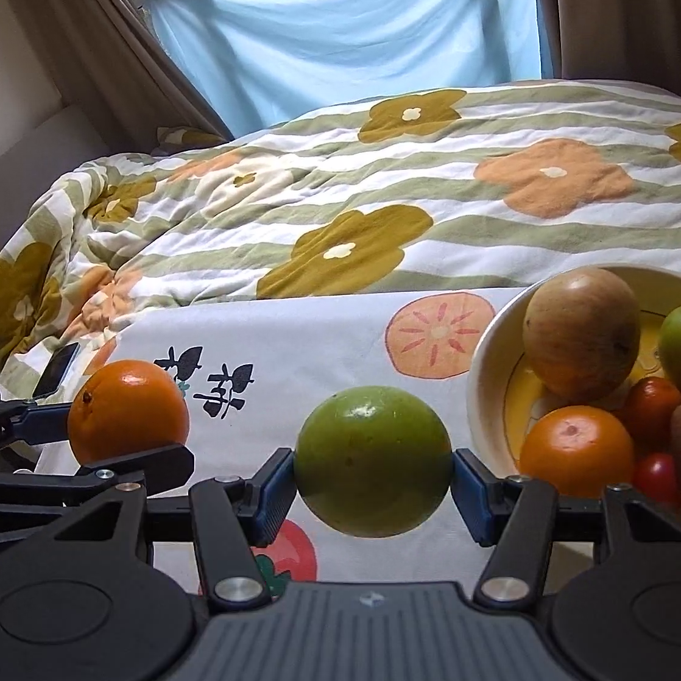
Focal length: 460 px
(1) Taking x to grow rightward, would the offset dx = x_centre - x_object for the bowl at (507, 397) be positive or negative? Answer in JSON.
Solution: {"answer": "negative"}
(2) Which half of the photo should I crop off to keep the part of the bowl at (507, 397), left or right? Answer in JSON.
Solution: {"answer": "left"}
